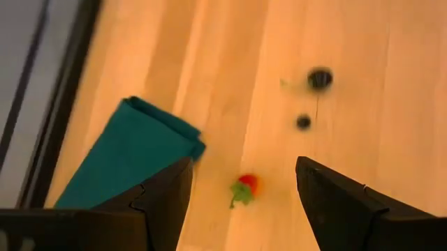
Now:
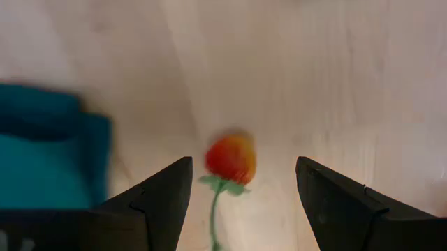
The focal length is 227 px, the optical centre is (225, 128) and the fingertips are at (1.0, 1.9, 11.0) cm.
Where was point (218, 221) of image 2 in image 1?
[231, 223]
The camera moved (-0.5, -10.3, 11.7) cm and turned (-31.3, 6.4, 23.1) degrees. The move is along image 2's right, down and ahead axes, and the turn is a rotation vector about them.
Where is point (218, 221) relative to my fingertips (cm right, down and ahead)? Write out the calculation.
Same point in image 1: (231, 223)
Lens distortion: small
Without the rotation = (231, 223) rotated by (31.3, -6.4, -23.1) degrees = (216, 93)
Shift in y = 93 − 221 = -128 px
Pixels from centre = 93 − 128 = -35 px
Depth = (focal length × move down − pixels from centre × move ahead) ÷ shift = (227 × (-10.3) − (-35) × 11.7) ÷ (-128) = (-2338.1 − (-409.5)) ÷ (-128) = -1928.6 ÷ (-128) = 15.1 cm
Right of the camera = (x − centre x) × depth ÷ focal length = (218 − 225) × 15.1 ÷ 227 = -0.5 cm
Down from the camera = (y − centre y) × depth ÷ focal length = (221 − 128) × 15.1 ÷ 227 = 6.2 cm
Offset = (right, down, depth) − fingertips = (-0.5, 6.2, 15.1) − (1.0, 1.9, 11.0) = (-1.5, 4.3, 4.1) cm
Between the fingers? no
